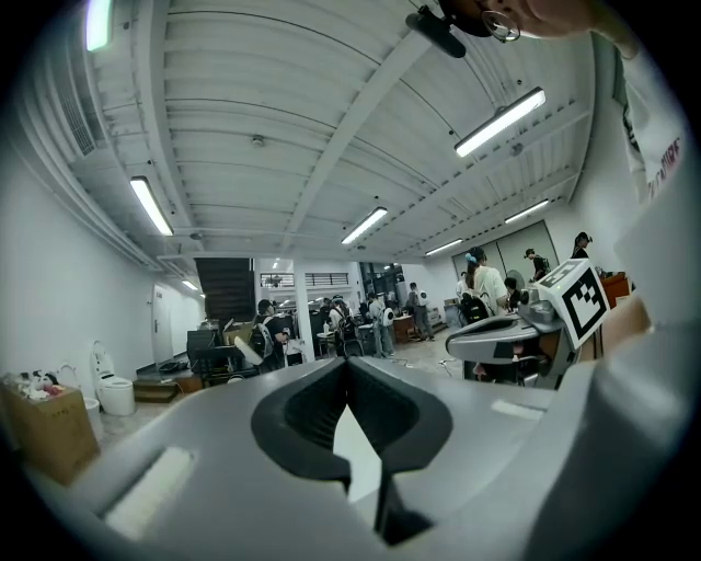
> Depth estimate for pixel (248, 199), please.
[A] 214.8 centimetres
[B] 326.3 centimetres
[A]
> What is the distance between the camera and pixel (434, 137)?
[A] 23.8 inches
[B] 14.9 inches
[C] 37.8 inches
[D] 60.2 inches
[D]
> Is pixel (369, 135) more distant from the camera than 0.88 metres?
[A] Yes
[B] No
[A]
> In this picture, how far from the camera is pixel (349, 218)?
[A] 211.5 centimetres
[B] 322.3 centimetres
[B]
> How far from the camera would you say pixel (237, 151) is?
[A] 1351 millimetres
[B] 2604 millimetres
[A]
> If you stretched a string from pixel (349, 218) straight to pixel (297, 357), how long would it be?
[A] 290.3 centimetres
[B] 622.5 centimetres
[A]
